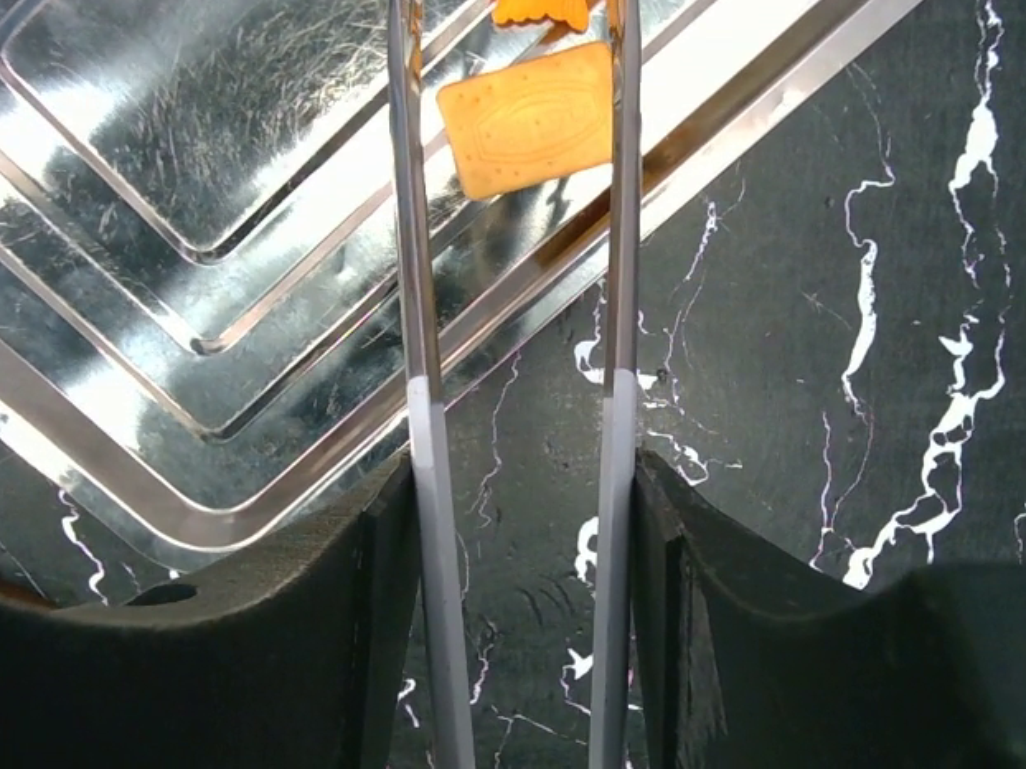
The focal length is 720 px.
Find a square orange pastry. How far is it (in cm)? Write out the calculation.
Location: (528, 113)
Edges: (519, 64), (552, 177)
Size in pixels = sqrt((552 - 519)^2 + (177 - 64)^2) = 118 px
Physical size: about 3.4 cm
Distance = focal length * physical size / size in pixels = 720 * 3.4 / 118 = 20.7 cm
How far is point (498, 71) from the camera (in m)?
0.22
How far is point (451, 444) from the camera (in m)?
0.26
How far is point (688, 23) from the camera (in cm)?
22.3
